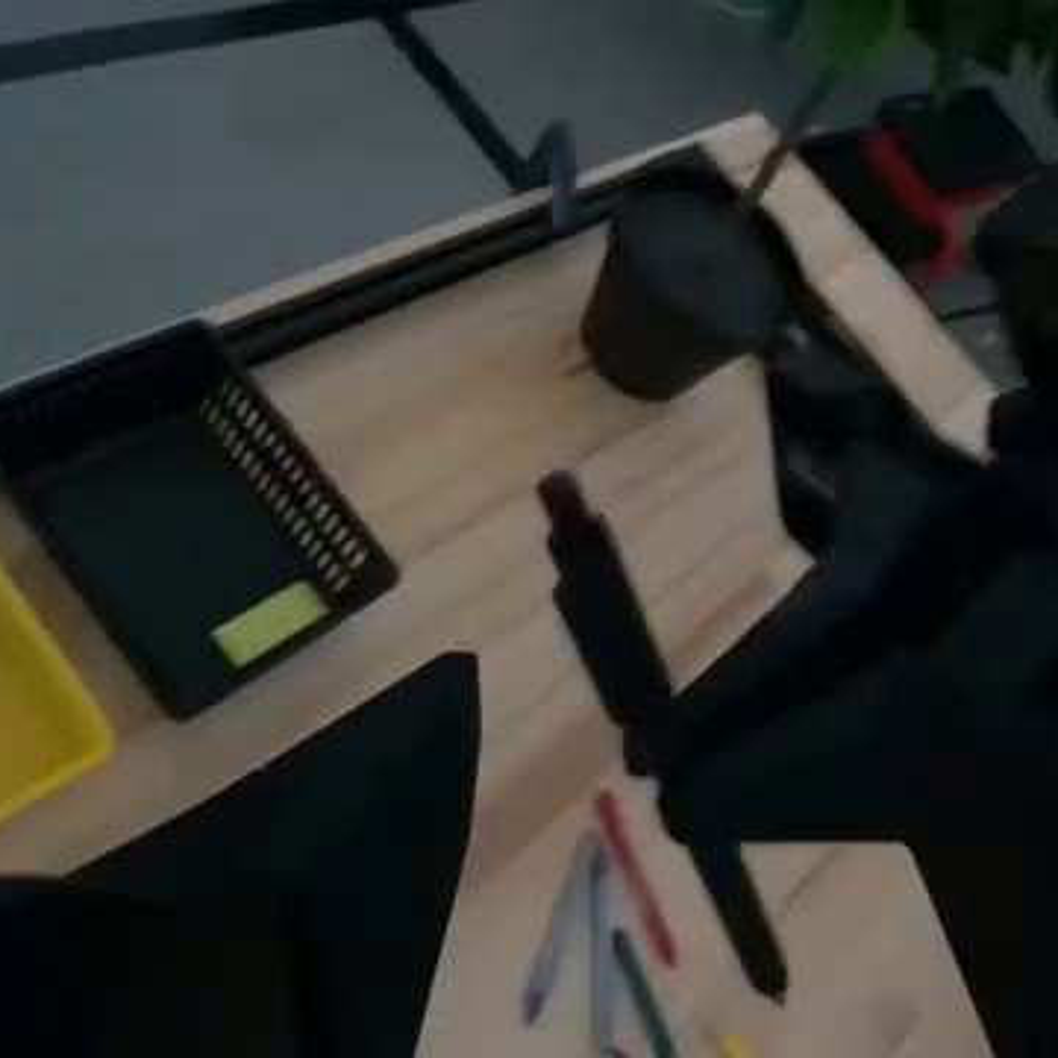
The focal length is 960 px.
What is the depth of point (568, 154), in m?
0.614
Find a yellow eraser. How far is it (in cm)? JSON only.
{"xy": [271, 624], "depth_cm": 43.1}
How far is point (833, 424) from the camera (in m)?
0.227
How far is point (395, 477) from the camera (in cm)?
49.7
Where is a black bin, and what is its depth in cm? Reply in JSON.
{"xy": [148, 471], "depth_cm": 44.0}
